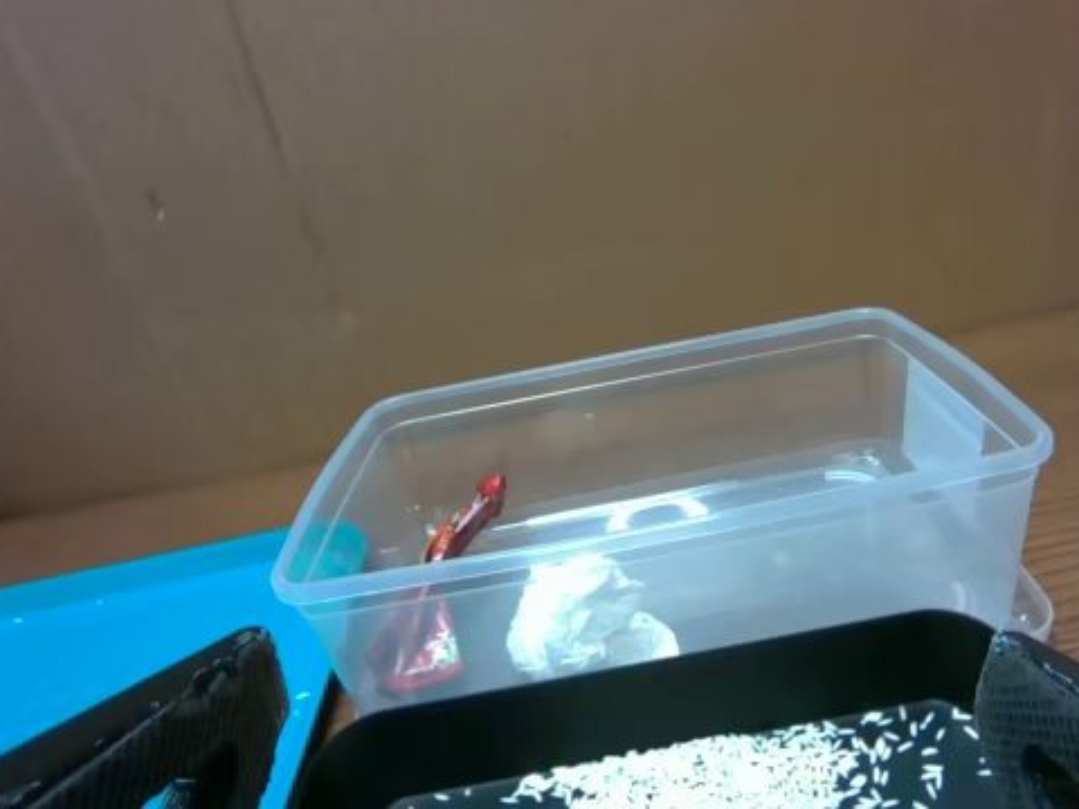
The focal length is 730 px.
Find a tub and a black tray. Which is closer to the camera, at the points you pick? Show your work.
Tub: at (679, 428), depth ≈ 45.9 cm
Black tray: at (769, 677), depth ≈ 29.5 cm
Depths: 29.5 < 45.9
Closer to the camera: black tray
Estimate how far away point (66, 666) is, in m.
0.419
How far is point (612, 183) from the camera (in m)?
0.566
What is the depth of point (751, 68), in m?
0.542
